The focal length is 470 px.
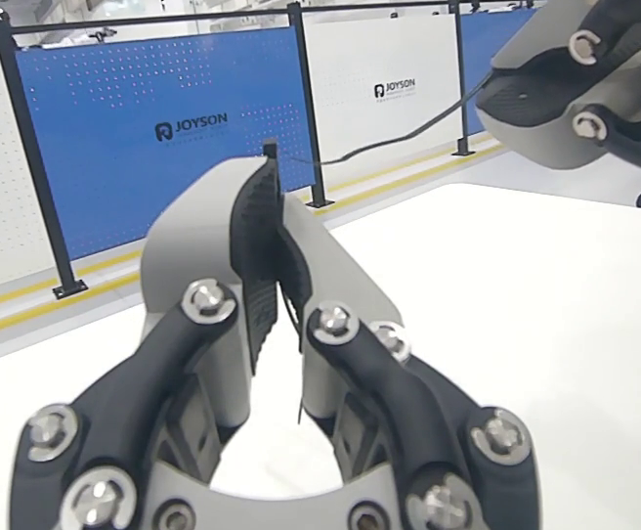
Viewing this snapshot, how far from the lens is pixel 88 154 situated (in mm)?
1828

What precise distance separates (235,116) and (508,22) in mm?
2291

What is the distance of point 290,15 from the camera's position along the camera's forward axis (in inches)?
89.66

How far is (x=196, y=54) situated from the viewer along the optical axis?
2053 millimetres

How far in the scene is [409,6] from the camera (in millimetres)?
2775

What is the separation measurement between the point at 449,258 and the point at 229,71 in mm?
1950

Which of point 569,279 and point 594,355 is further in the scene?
point 569,279

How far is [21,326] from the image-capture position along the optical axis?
164.3 cm

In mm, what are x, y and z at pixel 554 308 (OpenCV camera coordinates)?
(211, 38, 451)

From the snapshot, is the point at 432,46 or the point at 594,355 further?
the point at 432,46

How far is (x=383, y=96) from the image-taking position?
2.792 metres

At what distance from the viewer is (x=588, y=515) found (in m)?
0.267

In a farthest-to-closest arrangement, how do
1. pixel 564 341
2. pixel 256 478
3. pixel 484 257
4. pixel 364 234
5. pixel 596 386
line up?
1. pixel 364 234
2. pixel 484 257
3. pixel 564 341
4. pixel 596 386
5. pixel 256 478

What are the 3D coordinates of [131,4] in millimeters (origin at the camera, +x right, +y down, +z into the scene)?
(-2963, -4100, 6591)

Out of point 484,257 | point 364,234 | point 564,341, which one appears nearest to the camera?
point 564,341

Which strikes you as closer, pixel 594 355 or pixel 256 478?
pixel 256 478

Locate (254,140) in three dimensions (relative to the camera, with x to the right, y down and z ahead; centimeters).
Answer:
(-33.7, -65.0, 237.3)

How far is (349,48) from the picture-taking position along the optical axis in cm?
255.2

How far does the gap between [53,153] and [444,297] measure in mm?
1780

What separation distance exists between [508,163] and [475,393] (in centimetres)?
298.4

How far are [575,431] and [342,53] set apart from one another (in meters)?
2.572

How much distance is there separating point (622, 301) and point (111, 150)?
1934mm

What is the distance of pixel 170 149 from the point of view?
6.841 ft
